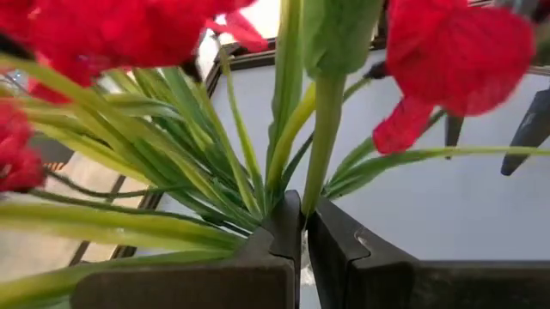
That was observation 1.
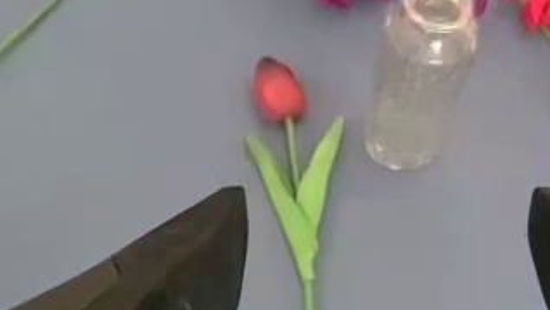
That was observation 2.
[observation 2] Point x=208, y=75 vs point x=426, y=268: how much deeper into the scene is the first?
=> About 0.076 metres.
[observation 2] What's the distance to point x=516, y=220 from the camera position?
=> About 0.359 metres.
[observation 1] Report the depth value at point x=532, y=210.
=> About 0.272 metres.
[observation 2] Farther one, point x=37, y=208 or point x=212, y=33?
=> Point x=212, y=33.
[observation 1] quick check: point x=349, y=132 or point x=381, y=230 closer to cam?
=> Point x=381, y=230.
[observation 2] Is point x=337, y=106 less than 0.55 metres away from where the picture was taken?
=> Yes.
